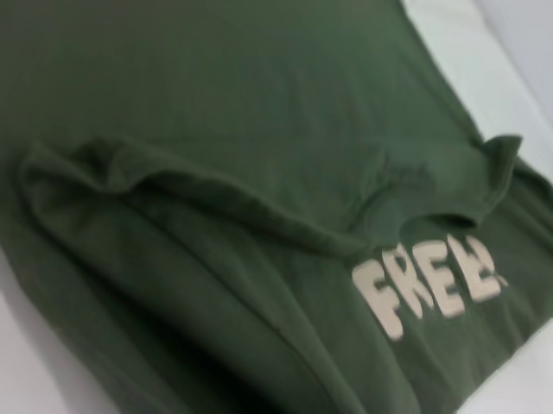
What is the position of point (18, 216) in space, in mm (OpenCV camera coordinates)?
(-97, 2, 205)

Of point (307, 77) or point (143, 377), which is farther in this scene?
point (307, 77)

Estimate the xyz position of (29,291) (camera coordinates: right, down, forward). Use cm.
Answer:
(-8.8, 3.0, 19.5)

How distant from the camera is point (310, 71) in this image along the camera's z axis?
0.398 metres

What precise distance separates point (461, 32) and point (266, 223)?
0.567 metres

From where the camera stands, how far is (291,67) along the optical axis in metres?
0.383

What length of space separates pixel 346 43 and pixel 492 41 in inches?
17.39

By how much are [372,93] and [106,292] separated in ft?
1.014

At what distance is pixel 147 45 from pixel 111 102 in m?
0.055

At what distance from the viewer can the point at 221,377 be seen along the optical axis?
0.732 ft

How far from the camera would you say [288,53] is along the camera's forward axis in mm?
389

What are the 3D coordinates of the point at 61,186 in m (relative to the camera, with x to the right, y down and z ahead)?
(-0.086, -0.009, 0.218)

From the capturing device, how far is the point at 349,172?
35.8 centimetres

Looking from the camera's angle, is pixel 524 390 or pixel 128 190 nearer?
pixel 128 190

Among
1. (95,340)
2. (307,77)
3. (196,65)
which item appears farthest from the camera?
(307,77)

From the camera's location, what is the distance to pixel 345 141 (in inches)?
14.87

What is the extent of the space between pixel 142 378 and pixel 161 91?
0.504 ft

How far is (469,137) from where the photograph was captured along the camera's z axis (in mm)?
533

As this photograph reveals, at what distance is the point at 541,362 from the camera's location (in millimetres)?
412

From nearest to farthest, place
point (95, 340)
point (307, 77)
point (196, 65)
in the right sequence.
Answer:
point (95, 340) < point (196, 65) < point (307, 77)

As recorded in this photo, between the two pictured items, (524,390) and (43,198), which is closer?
(43,198)

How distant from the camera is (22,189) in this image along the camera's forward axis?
0.687 feet

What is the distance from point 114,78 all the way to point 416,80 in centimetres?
34.3
